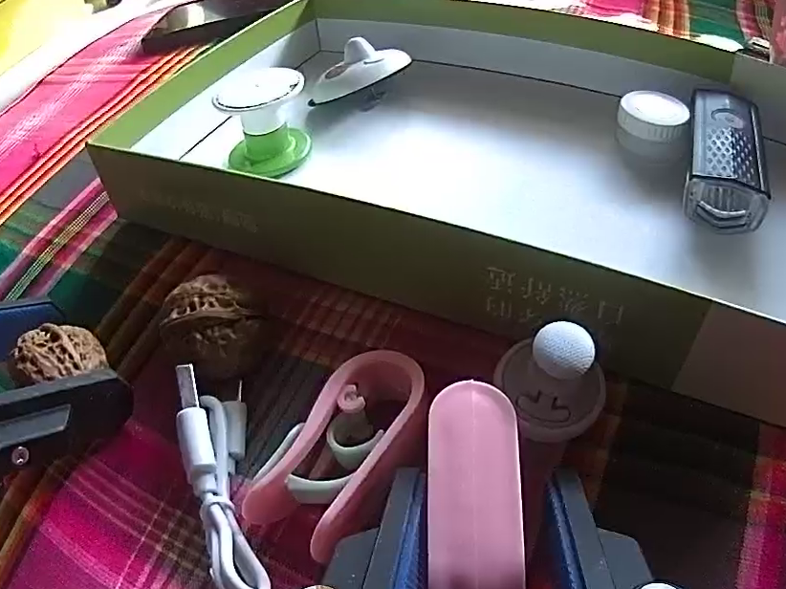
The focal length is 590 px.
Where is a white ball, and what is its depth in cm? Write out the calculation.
Location: (561, 347)
Opposite edges: (533, 350), (595, 350)
Span in pixels = 595 - 533 = 62 px
Actual span ≈ 1.3 cm
Distance = focal length × actual span / span in pixels = 590 × 1.3 / 62 = 12.4 cm
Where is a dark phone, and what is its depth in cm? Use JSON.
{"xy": [210, 19], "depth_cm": 30.0}
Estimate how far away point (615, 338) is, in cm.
13.7
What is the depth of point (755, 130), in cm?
18.5
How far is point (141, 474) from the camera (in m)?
0.13
